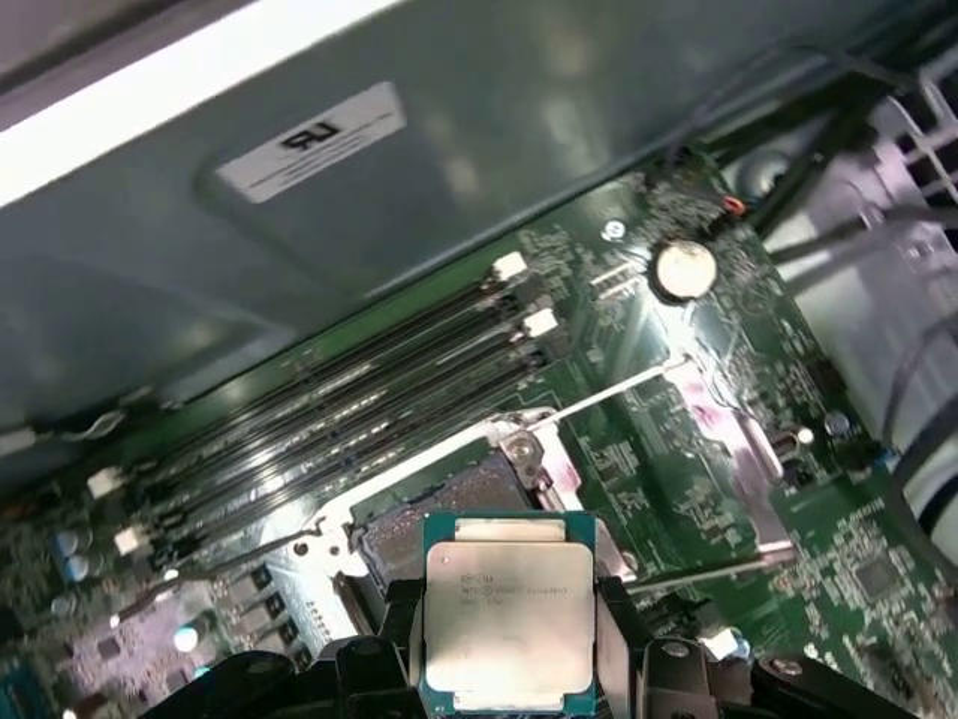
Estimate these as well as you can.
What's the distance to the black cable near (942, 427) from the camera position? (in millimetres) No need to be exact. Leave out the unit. 158
